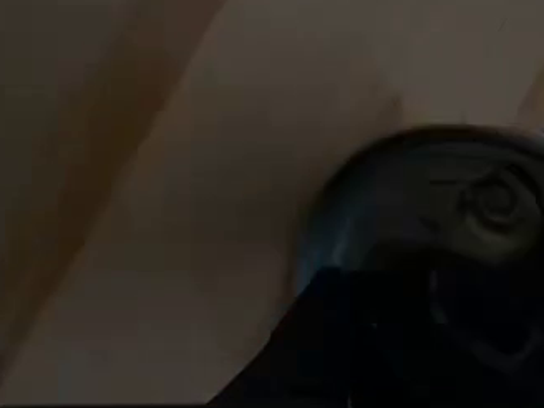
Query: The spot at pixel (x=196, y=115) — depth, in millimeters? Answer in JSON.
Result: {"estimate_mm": 104}
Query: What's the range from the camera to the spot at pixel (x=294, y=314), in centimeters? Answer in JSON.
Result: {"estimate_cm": 8.2}
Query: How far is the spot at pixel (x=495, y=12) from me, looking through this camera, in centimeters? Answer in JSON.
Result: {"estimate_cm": 13.7}
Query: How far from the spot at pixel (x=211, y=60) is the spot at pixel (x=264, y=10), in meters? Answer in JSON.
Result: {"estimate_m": 0.015}
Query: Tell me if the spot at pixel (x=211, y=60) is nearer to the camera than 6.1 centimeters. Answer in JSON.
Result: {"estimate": false}
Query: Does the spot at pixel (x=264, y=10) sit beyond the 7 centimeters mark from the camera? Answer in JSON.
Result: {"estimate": true}
